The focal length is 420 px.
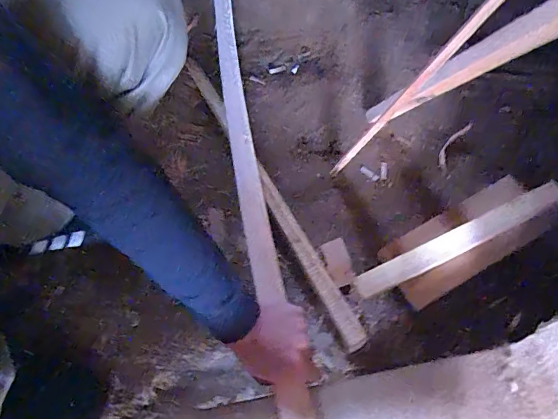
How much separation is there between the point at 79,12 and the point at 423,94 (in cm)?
44.8

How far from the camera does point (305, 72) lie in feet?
2.829

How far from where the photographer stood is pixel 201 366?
1.906 feet

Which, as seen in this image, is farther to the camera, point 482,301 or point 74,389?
point 482,301

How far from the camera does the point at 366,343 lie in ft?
1.888

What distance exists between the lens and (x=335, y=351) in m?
0.570

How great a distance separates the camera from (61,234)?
62.1 cm

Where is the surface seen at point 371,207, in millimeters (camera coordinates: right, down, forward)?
(152, -2, 685)

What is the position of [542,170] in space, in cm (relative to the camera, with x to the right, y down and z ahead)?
(41.0, -6.1, 65.2)

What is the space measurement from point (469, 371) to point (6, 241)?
24.65 inches

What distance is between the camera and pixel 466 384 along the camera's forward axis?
0.475 meters

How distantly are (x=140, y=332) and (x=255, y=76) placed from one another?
1.792 ft

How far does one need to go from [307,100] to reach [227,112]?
0.647 ft

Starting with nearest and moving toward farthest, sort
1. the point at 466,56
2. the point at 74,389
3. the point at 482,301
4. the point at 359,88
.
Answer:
the point at 466,56, the point at 74,389, the point at 482,301, the point at 359,88

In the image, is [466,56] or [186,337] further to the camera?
[186,337]

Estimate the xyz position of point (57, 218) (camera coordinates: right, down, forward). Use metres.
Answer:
(-0.331, 0.013, 0.624)

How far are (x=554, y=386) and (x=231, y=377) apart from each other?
377 mm

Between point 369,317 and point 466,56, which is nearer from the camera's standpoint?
point 466,56

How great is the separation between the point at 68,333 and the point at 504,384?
554 millimetres

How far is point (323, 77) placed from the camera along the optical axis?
33.57 inches

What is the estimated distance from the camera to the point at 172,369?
0.578 meters

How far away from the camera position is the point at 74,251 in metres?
0.624

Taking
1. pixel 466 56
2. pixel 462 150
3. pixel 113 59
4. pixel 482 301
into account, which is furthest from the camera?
pixel 462 150
